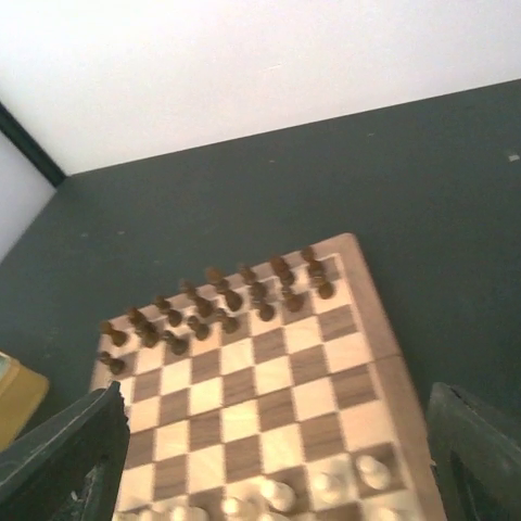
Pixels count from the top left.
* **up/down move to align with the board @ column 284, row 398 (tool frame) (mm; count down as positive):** 165
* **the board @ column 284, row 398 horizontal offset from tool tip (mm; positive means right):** 9
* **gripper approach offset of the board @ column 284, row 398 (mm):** 176
